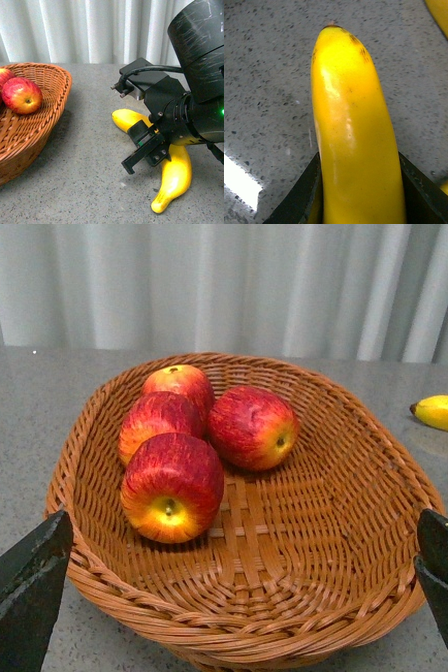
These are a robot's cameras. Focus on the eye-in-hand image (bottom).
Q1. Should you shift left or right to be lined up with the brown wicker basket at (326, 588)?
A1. Right

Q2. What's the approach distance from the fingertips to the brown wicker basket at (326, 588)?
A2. 8.9 centimetres

